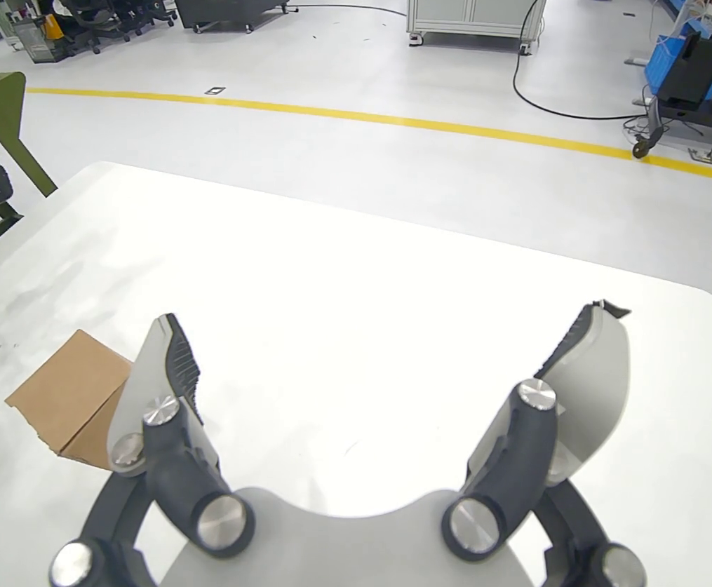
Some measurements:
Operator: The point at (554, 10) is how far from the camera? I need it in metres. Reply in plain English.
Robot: Approximately 3.15m.
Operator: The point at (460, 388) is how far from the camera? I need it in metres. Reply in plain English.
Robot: Approximately 0.33m.
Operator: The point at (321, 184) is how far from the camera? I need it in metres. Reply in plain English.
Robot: Approximately 1.61m.
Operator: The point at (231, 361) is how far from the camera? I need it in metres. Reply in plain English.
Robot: Approximately 0.36m.
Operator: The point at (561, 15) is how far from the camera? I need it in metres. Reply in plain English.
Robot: Approximately 3.03m.
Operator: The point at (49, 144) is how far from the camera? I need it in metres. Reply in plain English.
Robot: Approximately 2.19m.
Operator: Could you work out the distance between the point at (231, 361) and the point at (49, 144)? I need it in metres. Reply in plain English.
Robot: The distance is about 2.89m.
